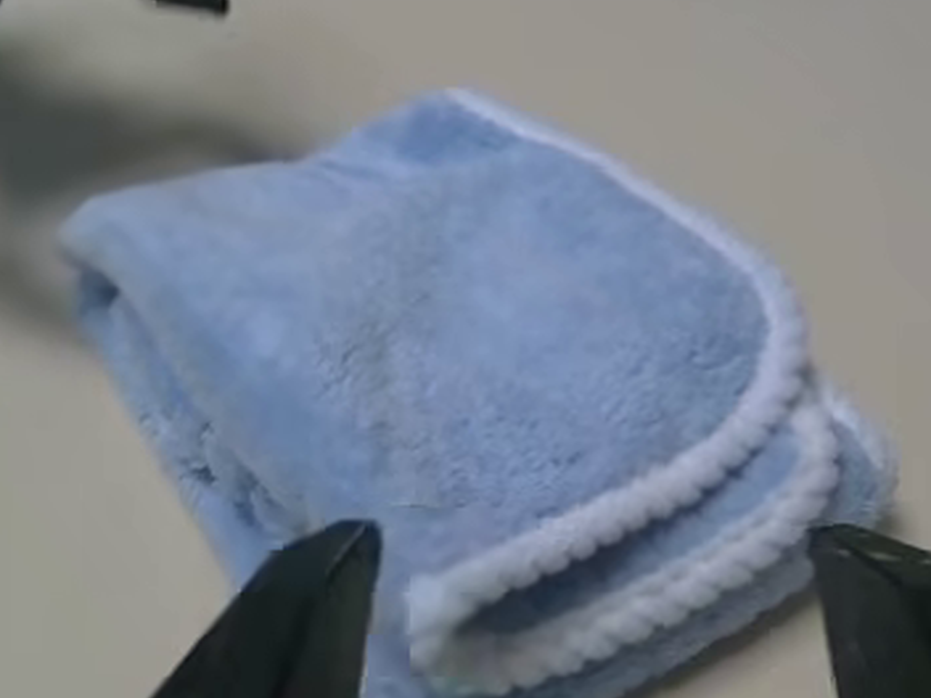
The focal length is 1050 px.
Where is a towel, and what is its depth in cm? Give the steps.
Pixel: (445, 326)
Edges: (212, 539), (719, 228)
Span in the image = √((719 - 212)² + (539 - 228)²) = 595 px
Real span ≈ 12.7 cm
Depth = focal length × real span / span in the image = 1050 × 12.7 / 595 = 22.4 cm
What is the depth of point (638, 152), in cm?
33.2
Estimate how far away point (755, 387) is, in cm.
20.1
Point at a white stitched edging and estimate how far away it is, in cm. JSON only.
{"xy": [445, 598], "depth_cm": 16.7}
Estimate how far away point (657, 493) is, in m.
0.18
